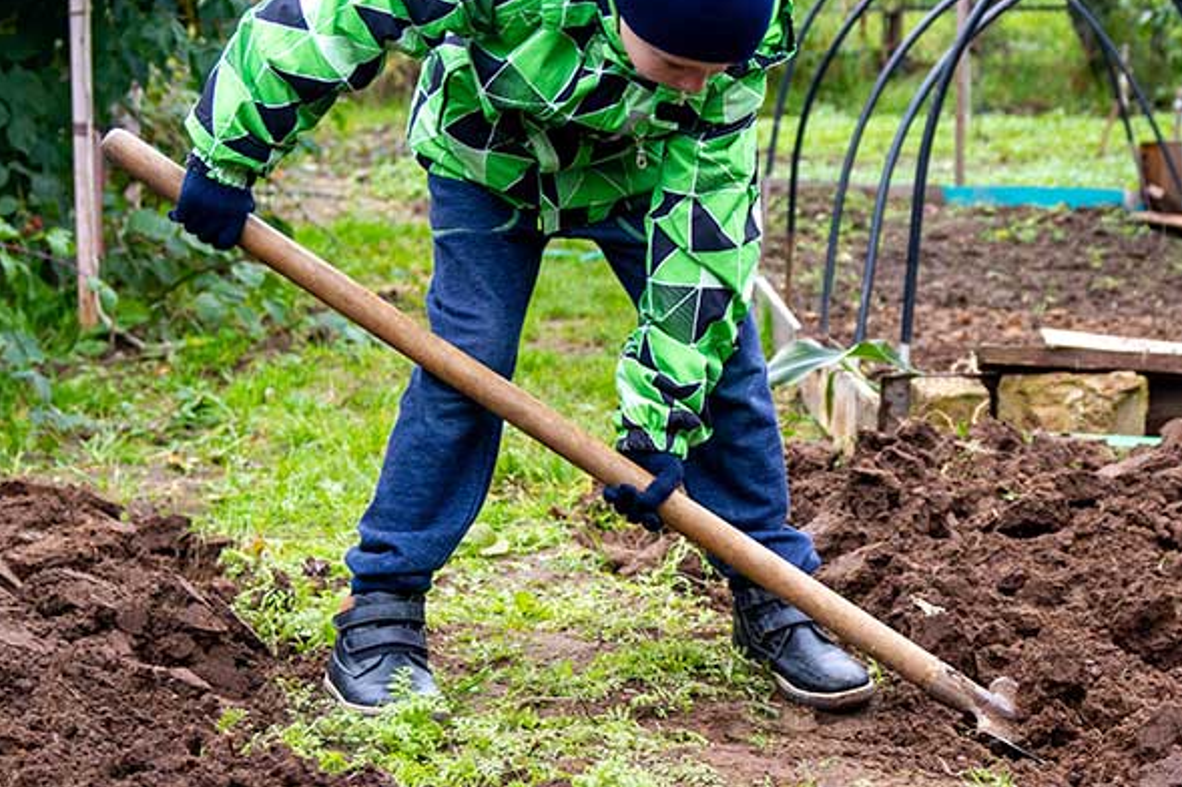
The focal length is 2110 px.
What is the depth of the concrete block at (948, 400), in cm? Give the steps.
Endpoints: (907, 405), (990, 405)
Physical size ≈ 23.3 cm
Apparent size = 990 - 907 = 83 px
Distance = focal length · physical size / apparent size = 2110 · 23.3 / 83 = 592.3 cm
